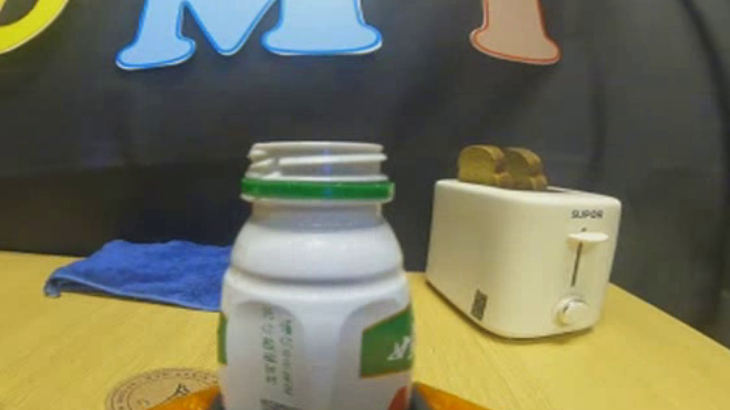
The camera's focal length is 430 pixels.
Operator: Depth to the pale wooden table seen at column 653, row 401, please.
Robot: 21.8 centimetres
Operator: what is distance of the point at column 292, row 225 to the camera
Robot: 10.1 centimetres
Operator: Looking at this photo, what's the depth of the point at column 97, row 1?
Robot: 53.2 centimetres
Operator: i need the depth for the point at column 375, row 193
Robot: 10.5 centimetres
